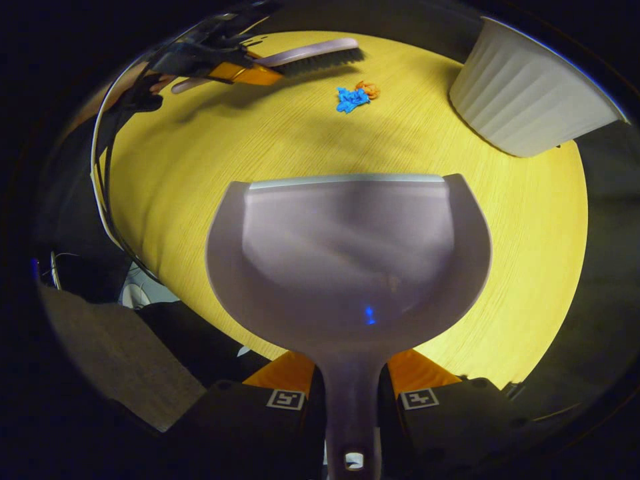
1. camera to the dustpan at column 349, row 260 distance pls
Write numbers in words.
Seventeen centimetres.
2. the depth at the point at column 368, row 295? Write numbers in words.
Sixteen centimetres.
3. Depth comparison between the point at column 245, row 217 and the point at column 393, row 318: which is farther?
The point at column 245, row 217.
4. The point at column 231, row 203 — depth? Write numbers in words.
Eighteen centimetres.
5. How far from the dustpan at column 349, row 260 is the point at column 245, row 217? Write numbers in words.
Ten centimetres.
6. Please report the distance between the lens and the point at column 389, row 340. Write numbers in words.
Twelve centimetres.
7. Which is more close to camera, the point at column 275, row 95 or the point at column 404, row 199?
The point at column 404, row 199.
